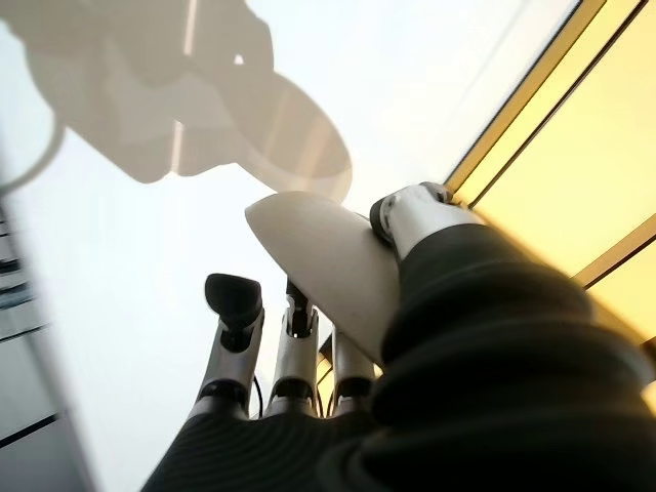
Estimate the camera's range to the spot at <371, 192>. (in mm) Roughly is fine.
about 361 millimeters

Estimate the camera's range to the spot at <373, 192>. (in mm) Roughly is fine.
about 366 millimeters

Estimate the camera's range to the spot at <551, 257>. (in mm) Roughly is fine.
about 527 millimeters

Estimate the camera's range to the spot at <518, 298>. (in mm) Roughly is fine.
about 55 millimeters

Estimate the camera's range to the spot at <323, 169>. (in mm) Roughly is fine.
about 250 millimeters

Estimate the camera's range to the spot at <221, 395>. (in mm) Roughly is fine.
about 90 millimeters

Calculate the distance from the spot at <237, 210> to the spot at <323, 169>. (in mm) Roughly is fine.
about 79 millimeters

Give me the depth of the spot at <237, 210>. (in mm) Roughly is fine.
about 212 millimeters

